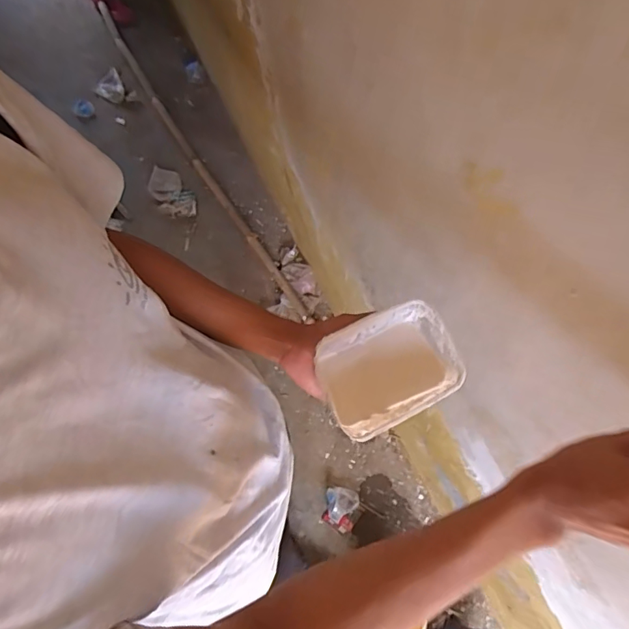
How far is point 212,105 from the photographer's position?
1893mm

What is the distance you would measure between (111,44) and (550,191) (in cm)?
219.6

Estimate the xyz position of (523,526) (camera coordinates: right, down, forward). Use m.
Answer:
(0.155, 0.157, 0.359)

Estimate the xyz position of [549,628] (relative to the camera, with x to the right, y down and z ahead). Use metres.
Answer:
(0.446, 0.596, 0.920)

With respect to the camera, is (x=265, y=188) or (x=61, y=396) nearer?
(x=61, y=396)

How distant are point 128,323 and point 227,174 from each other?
1624 mm

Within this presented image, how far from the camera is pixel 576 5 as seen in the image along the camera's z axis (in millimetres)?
314

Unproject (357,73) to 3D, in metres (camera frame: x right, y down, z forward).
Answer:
(0.057, -0.321, 0.648)

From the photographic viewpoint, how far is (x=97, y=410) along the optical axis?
11.08 inches

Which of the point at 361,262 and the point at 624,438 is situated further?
the point at 361,262

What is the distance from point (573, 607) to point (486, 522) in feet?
1.86

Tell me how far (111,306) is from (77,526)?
127 mm

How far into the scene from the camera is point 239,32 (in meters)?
1.16

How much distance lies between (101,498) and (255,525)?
0.889 ft

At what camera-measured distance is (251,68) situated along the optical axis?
1.22 meters

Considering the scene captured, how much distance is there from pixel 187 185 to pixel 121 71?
62.5 cm

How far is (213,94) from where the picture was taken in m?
1.89

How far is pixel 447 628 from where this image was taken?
4.010 ft

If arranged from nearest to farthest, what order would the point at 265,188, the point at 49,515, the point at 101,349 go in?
the point at 49,515 < the point at 101,349 < the point at 265,188

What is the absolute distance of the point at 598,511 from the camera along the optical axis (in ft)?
1.08

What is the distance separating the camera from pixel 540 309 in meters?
0.49

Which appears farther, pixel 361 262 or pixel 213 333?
pixel 361 262

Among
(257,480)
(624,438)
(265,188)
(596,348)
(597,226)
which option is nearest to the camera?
(624,438)
